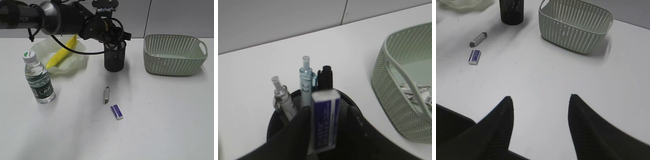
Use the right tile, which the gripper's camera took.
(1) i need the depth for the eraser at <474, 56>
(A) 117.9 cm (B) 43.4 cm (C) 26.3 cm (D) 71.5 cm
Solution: B
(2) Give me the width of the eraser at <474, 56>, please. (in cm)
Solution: 2.3 cm.
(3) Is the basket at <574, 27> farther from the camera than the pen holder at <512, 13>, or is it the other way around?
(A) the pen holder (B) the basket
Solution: A
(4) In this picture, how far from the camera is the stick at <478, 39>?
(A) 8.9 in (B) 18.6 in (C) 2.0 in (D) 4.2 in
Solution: B
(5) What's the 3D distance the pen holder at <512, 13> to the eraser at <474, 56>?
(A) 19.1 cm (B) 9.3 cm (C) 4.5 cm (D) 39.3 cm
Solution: A
